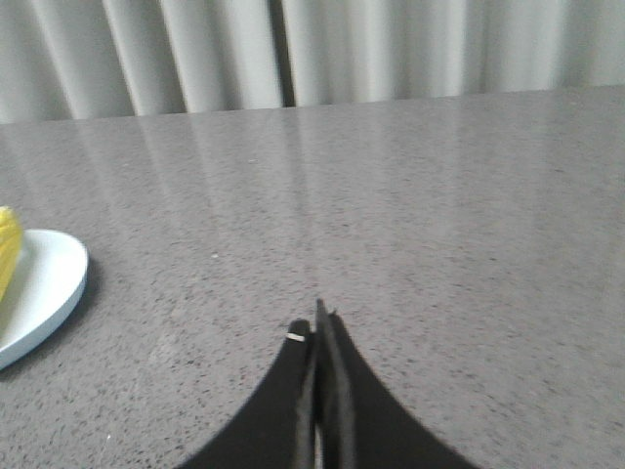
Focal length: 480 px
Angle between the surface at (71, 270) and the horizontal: 29°
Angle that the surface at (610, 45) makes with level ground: 89°
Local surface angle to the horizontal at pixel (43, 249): 43°
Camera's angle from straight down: 58°
